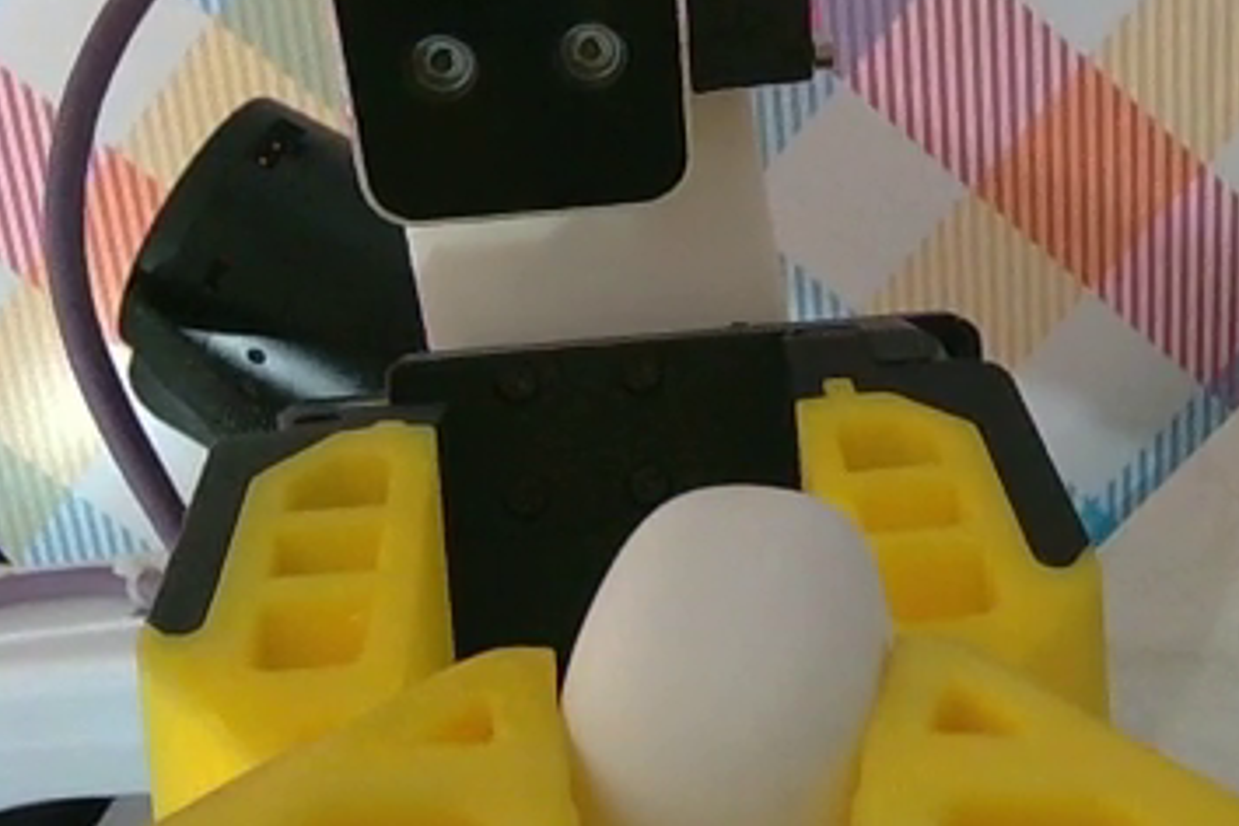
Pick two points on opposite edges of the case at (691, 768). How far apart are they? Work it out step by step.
Real size ≈ 1.5 cm
Edges: (575, 768), (852, 768)
Apparent size = 852 − 575 = 277 px
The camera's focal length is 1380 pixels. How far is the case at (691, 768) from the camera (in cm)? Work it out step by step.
Distance = focal length × real size ÷ apparent size = 1380 × 1.5 ÷ 277 = 7.5 cm
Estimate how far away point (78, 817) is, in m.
0.427
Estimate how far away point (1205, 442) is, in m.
0.687
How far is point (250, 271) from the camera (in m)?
0.291
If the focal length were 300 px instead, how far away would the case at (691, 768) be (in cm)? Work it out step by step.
Distance = focal length × real size ÷ apparent size = 300 × 1.5 ÷ 277 = 1.6 cm
